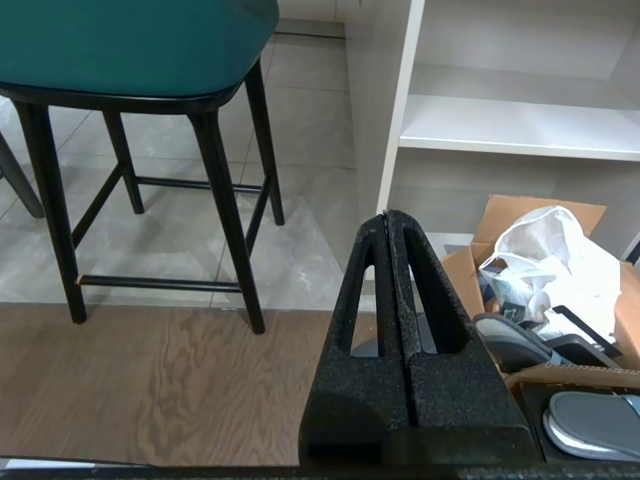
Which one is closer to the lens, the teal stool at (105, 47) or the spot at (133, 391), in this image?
the teal stool at (105, 47)
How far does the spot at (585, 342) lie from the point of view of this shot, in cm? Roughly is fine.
64 centimetres
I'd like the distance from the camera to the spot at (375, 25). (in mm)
994 millimetres
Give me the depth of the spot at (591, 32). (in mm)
914 millimetres
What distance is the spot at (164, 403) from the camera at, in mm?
873 millimetres
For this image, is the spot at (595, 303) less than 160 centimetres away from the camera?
yes
